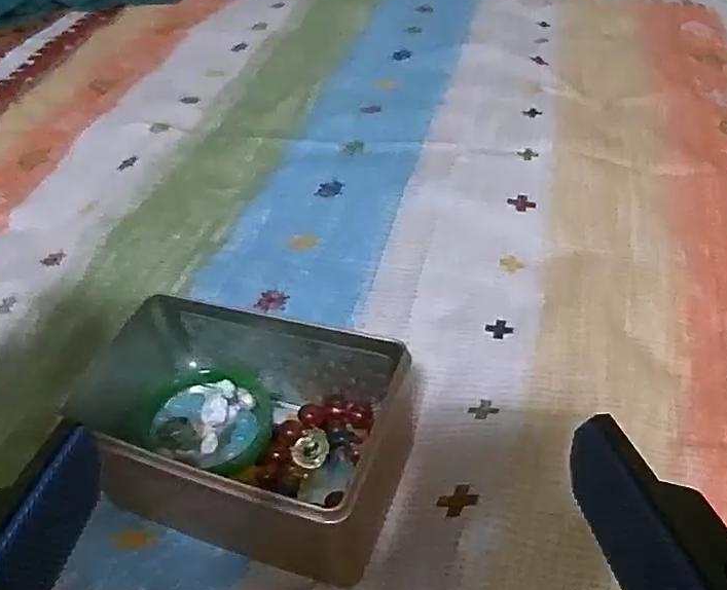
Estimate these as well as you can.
Find the distance between the surface at (278, 521) and the camera. 23.3 cm.
Tell me how far into the scene the surface at (75, 110) sits, measured from the camera. 61.0 cm.
Is the camera closer to the surface at (685, 143) than to the surface at (121, 77)? Yes or no? Yes.
Depth estimate for the surface at (91, 218), please. 46.9 cm.
Work out how far the surface at (545, 377) is from the camera's viewpoint. 32.9 cm.
Now find how far the surface at (91, 218) is from the surface at (659, 94). 51.0 cm.
So how far away from us is the surface at (659, 94) in this picture? 52.0 cm.
Measure how far the surface at (685, 143) and the surface at (278, 521) are from each other. 42.9 cm.
